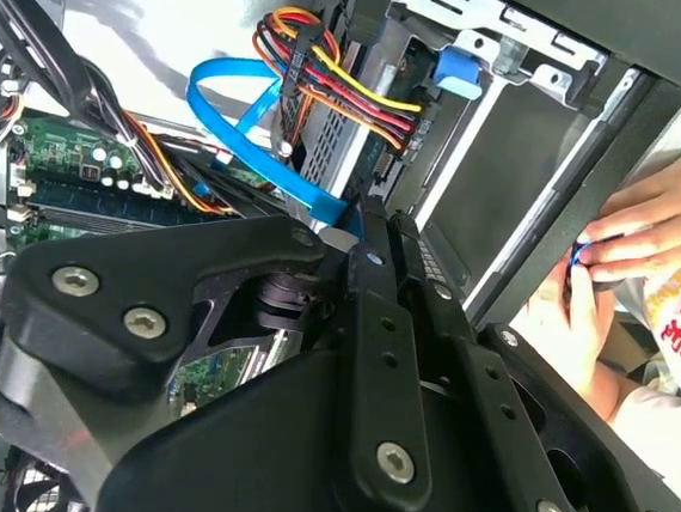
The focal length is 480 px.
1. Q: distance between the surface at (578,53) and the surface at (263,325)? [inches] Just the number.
5.4
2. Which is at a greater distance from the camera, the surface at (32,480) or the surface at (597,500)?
surface at (32,480)
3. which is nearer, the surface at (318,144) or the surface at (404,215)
surface at (404,215)
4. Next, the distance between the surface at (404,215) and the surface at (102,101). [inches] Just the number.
6.1
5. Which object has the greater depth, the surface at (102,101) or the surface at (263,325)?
surface at (102,101)
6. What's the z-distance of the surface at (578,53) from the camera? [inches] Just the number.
6.1
